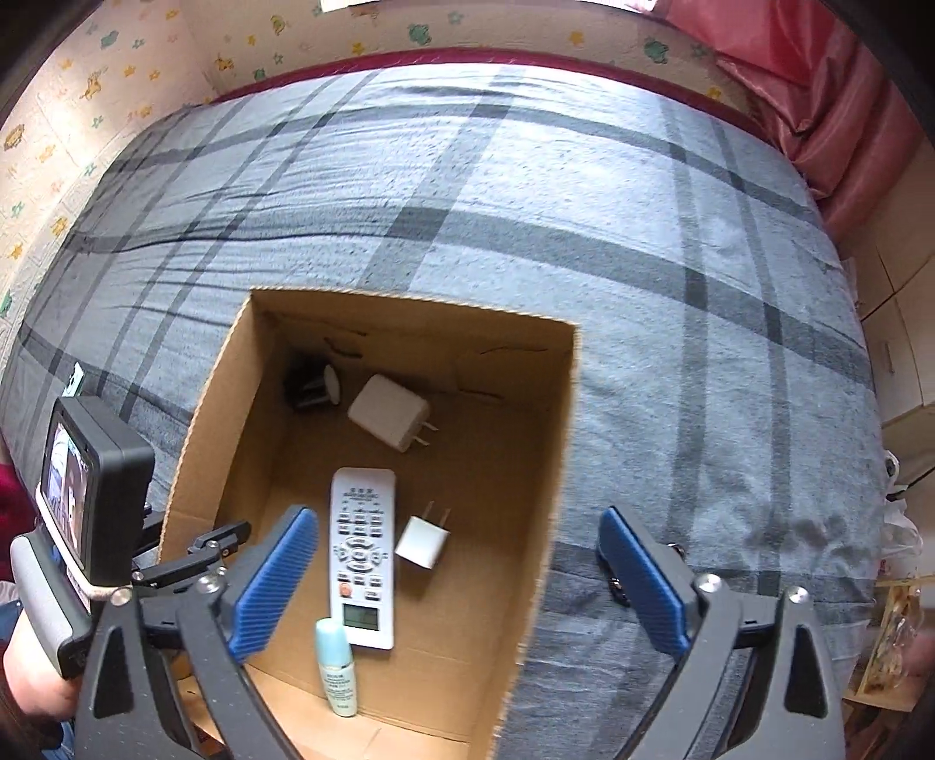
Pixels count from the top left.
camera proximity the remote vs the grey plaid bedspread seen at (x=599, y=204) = the remote
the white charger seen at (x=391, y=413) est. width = 55 mm
